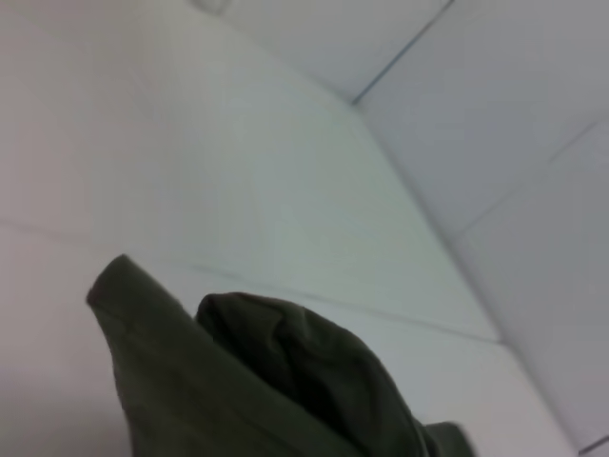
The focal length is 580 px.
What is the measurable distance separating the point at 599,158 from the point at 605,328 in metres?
0.255

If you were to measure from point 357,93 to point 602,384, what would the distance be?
71.2 cm

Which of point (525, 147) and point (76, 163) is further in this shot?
point (525, 147)

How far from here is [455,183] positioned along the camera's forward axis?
1033 mm

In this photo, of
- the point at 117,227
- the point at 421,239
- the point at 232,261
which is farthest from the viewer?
the point at 421,239

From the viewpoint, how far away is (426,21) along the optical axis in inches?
45.30

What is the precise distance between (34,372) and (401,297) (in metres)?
0.495

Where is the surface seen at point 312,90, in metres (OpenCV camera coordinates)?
(0.027, -0.262, 1.075)

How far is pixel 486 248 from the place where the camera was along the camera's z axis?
963 millimetres

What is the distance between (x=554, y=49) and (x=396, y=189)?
1.126 ft

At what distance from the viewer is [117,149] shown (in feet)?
1.641

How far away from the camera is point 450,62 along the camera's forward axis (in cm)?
110.3

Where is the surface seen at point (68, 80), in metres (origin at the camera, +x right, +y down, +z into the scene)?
(-0.204, -0.135, 0.520)

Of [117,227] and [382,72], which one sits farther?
[382,72]

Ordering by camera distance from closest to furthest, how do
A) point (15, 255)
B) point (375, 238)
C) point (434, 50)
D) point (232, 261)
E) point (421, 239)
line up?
point (15, 255)
point (232, 261)
point (375, 238)
point (421, 239)
point (434, 50)

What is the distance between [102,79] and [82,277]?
265mm

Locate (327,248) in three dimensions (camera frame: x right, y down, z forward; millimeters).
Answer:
(34, 18, 669)

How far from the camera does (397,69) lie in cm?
118.5

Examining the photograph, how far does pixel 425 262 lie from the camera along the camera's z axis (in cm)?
88.3

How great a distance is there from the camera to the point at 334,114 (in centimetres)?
107.6

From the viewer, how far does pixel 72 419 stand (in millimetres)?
304

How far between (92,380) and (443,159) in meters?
0.854

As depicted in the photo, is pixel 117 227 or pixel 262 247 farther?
pixel 262 247
